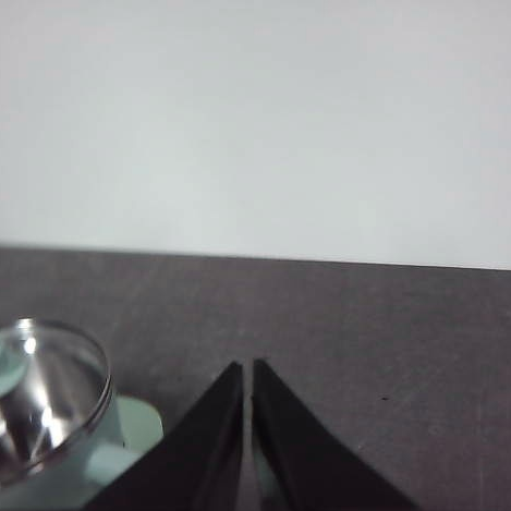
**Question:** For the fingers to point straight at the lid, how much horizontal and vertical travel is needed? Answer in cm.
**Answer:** To point right at the lid, I need to shift 16.1 cm left and 16.5 cm down.

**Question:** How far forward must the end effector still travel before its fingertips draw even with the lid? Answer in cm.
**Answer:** Ignoring sideways offset, the lid is ahead of the fingertips along the gripper's pointing direction by 20.7 cm.

